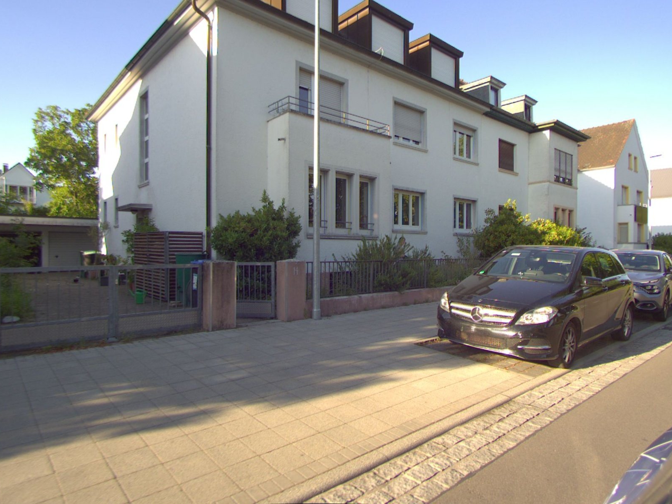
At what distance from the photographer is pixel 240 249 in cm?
913

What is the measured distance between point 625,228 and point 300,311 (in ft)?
108

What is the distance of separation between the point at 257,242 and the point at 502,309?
548cm

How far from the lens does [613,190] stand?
31.8m

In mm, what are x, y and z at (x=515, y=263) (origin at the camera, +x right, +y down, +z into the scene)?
(3239, 192, 7673)

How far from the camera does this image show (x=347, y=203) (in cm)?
1213

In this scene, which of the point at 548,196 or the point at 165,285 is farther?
the point at 548,196

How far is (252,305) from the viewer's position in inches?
323

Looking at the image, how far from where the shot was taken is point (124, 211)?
53.2ft

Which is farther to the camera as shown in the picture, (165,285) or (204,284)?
(165,285)

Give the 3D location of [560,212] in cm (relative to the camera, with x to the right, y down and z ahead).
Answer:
(1168, -199, 2222)

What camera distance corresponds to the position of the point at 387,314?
341 inches

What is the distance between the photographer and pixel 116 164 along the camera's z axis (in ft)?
55.6

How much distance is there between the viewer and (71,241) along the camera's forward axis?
75.2ft

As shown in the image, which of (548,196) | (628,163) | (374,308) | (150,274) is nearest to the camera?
(374,308)

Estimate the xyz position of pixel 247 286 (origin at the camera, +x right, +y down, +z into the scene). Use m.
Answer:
(-2.08, 0.78, 9.70)

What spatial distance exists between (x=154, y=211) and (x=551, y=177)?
18.6 m

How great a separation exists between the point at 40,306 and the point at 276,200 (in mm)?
5831

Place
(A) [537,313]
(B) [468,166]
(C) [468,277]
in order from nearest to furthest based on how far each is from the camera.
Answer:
(A) [537,313], (C) [468,277], (B) [468,166]

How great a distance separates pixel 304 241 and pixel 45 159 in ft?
91.6

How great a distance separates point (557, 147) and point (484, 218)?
21.7 ft

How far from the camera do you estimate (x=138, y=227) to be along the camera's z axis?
12591 mm

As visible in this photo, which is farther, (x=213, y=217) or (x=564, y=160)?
(x=564, y=160)
